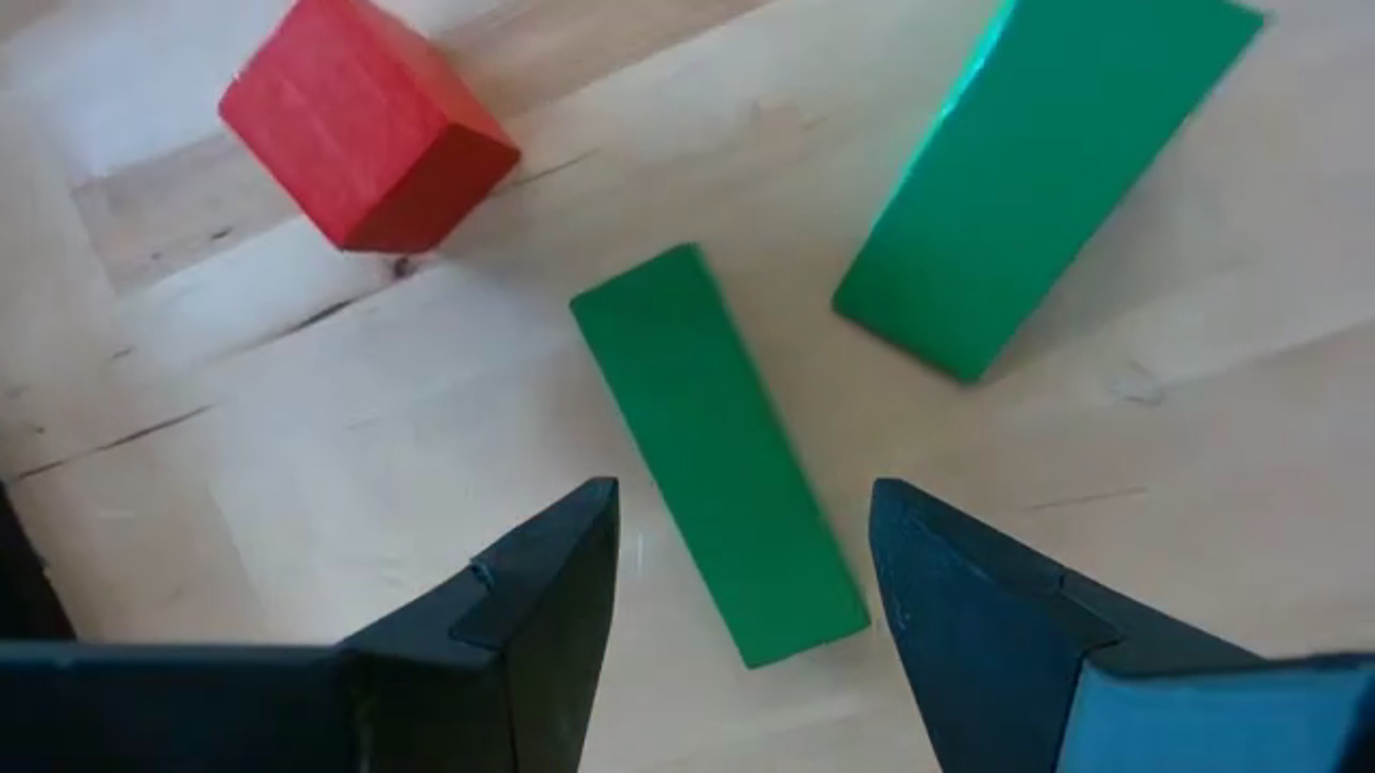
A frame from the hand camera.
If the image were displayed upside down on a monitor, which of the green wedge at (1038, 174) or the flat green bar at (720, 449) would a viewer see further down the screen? the green wedge
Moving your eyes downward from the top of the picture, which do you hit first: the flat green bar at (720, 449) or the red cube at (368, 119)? the red cube
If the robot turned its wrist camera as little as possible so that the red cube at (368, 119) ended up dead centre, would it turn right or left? left
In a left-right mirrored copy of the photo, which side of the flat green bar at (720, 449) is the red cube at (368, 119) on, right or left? right
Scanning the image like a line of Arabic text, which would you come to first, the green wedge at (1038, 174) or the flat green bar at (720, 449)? the green wedge
